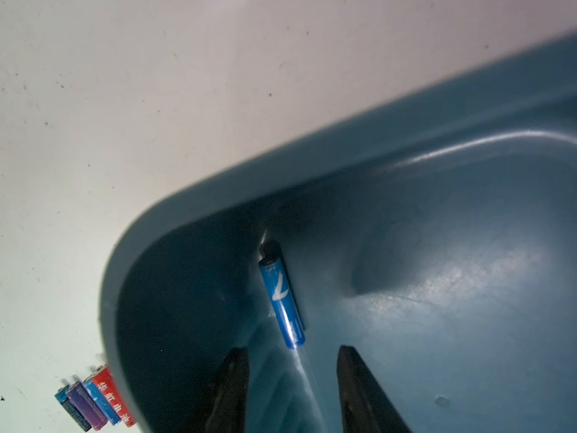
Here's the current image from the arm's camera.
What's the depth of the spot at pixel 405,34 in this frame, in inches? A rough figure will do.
about 3 in
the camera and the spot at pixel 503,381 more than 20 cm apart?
no
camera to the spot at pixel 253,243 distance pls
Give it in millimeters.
about 116 mm
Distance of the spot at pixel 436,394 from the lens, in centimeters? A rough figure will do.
about 12 cm
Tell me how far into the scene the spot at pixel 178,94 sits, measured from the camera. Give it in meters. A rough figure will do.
about 0.11 m
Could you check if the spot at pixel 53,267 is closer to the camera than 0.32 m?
yes
